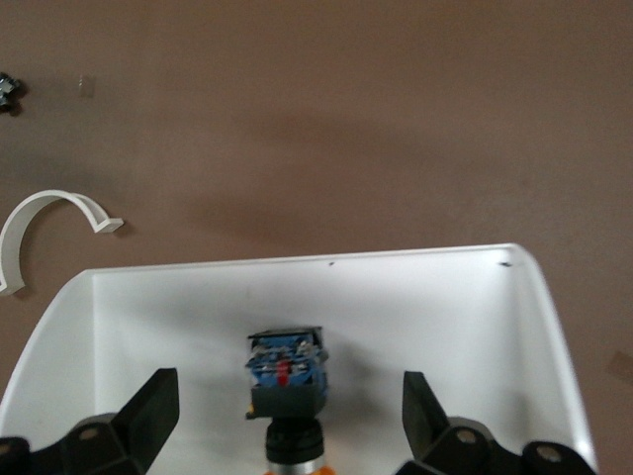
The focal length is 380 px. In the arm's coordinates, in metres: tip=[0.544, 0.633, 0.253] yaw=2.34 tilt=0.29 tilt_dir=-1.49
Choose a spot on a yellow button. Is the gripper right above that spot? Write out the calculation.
Yellow button: pixel (287, 380)
Going straight down, the gripper lands at: (303, 368)
Gap right in the picture ≈ -0.007 m
Gap up in the picture ≈ -0.006 m
Picture right, in the arm's axes = (cos(yaw), sin(yaw)) = (cos(2.34), sin(2.34)) = (-0.696, 0.718)
Picture up, in the arm's axes = (-sin(yaw), cos(yaw)) = (-0.718, -0.696)
Move = gap right × picture right + gap up × picture up = -0.007 × (-0.696, 0.718) + (-0.006) × (-0.718, -0.696) = (0.009, -0.001) m
Goal = tip + move = (0.544, 0.633) + (0.009, -0.001) = (0.553, 0.632) m
Distance to move = √(0.009² + (-0.001)²) = 0.009 m
Lined up (within 0.02 m)? 0.009 < 0.02, so yes
